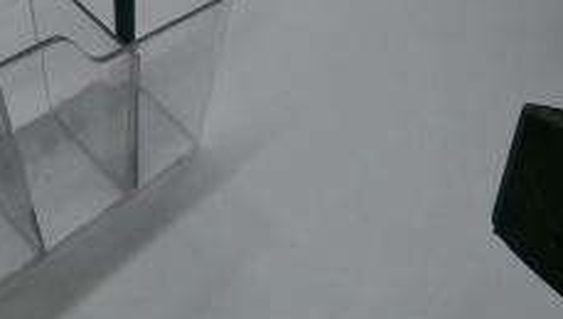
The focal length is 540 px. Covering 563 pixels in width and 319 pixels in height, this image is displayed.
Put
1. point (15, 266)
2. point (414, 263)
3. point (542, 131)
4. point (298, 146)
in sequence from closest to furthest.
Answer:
point (542, 131), point (15, 266), point (414, 263), point (298, 146)

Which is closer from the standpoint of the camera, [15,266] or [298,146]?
[15,266]

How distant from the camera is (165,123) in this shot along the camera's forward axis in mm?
192

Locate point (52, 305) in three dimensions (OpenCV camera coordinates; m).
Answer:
(-0.082, 0.053, 0.182)

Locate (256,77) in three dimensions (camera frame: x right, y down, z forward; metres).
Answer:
(-0.013, -0.041, 0.271)

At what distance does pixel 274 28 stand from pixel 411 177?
110 millimetres

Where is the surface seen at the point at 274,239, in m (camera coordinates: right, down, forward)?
(-0.004, 0.033, 0.220)

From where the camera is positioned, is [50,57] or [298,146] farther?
[298,146]

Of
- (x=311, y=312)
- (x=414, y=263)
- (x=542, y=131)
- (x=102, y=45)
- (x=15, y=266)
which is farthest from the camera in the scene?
(x=414, y=263)

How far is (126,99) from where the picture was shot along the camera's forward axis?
159 millimetres

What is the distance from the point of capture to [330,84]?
0.280 meters

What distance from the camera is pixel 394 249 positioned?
0.761 ft

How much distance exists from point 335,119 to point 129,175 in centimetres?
11.1

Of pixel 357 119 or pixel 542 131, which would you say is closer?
pixel 542 131

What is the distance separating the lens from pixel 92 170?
0.567 feet

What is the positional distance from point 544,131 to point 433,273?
0.154 m

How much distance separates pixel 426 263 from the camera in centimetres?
23.1

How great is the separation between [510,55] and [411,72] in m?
0.066

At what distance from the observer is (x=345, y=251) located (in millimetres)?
226

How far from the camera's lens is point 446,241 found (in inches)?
9.46

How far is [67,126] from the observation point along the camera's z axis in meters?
0.145

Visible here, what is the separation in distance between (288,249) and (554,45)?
0.731 ft

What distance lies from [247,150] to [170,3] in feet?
0.258
